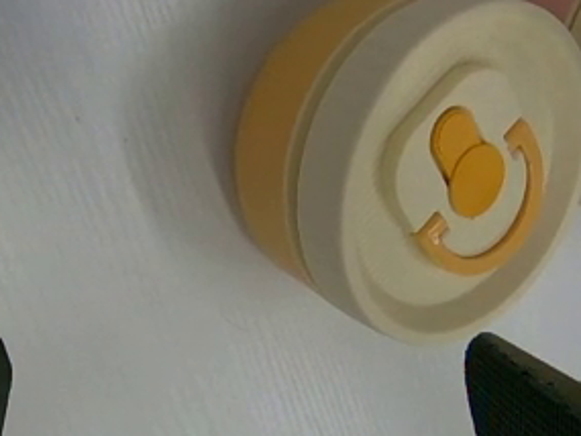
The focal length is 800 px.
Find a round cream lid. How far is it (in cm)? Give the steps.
Location: (451, 131)
Endpoints: (370, 324), (514, 0)
Apparent size = sqrt((514 - 370)^2 + (324 - 0)^2) = 355 px
Actual size ≈ 10.8 cm
Distance from the camera = focal length * actual size / apparent size = 800 * 10.8 / 355 = 24.3 cm
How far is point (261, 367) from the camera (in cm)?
32.4
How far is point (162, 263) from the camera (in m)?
0.28
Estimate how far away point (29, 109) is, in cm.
24.1
